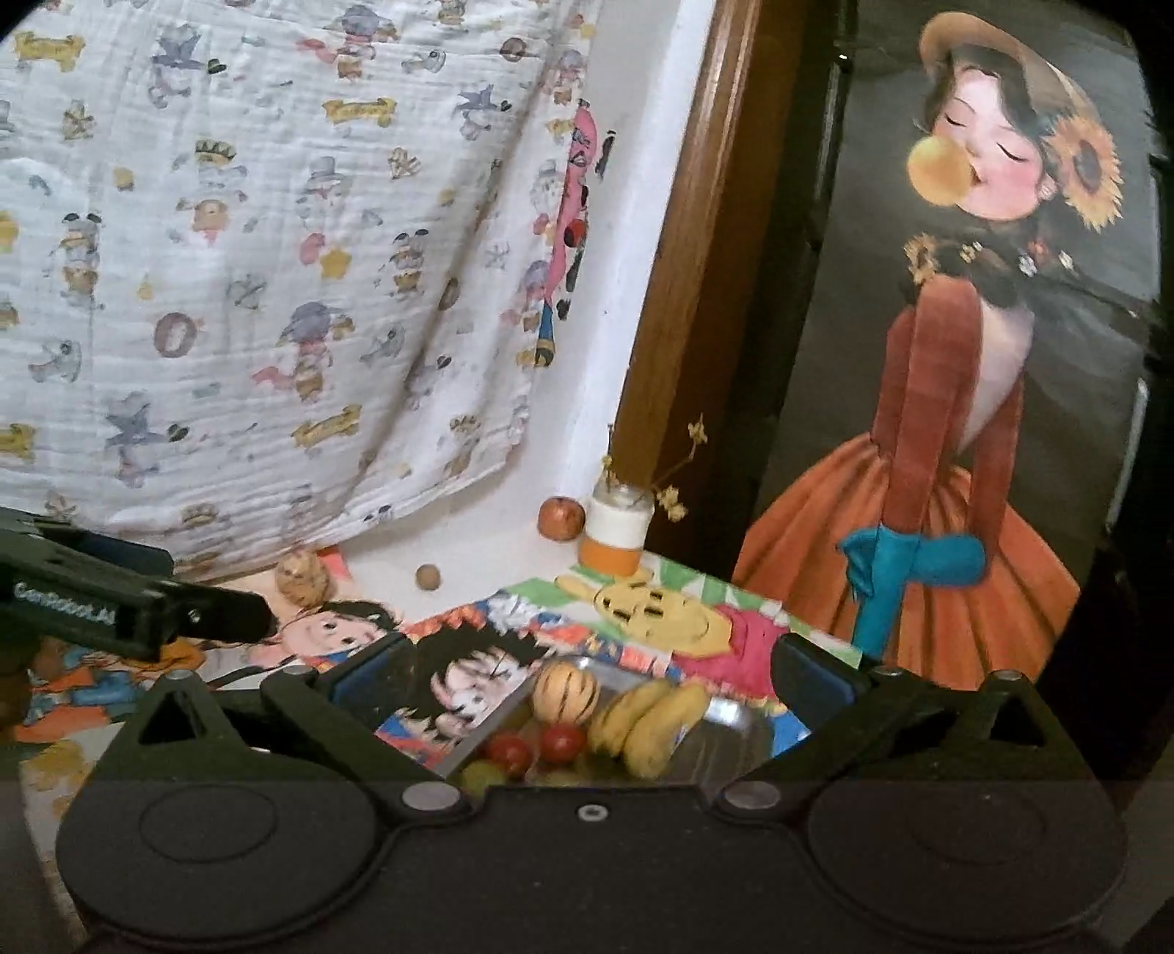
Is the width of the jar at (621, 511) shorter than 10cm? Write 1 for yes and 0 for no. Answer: 1
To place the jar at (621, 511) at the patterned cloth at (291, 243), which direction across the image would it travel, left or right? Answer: left
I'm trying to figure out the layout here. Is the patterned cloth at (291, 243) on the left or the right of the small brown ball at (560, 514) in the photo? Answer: left
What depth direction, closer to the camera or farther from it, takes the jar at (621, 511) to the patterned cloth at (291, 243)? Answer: closer
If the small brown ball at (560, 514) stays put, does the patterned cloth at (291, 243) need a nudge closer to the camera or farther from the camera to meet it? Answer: farther
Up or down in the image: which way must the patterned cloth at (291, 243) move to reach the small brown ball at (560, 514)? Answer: down
